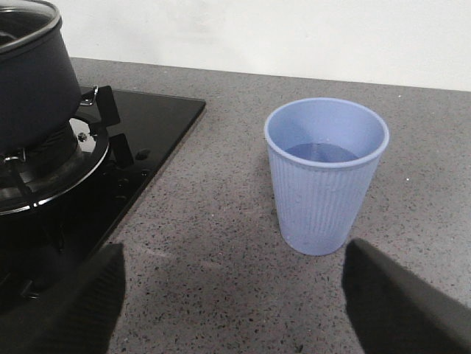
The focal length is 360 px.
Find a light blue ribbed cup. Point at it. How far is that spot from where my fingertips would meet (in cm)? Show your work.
Where the fingertips would meet: at (240, 267), depth ≈ 11.7 cm
Light blue ribbed cup: at (319, 193), depth ≈ 23.4 cm
Forward = object depth − fingertip depth = 23.4 − 11.7 = 11.7 cm
Right of the fingertips ≈ 5.2 cm
Down from the fingertips ≈ -1.6 cm
Straight-line distance = √(forward² + right² + down²) = √(11.7² + 5.2² + (-1.6)²) = 12.9 cm
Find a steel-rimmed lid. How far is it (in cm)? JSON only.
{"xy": [26, 20], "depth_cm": 35.8}
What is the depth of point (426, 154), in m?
0.39
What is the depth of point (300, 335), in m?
0.25
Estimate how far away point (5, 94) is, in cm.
28.3
